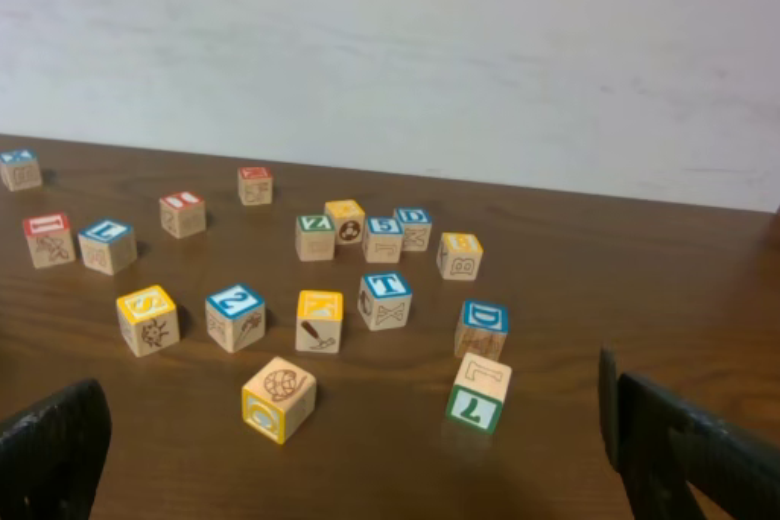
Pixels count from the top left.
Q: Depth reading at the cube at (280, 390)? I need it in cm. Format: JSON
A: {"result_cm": 27.1}
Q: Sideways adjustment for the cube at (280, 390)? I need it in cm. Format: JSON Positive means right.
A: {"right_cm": -4.0}
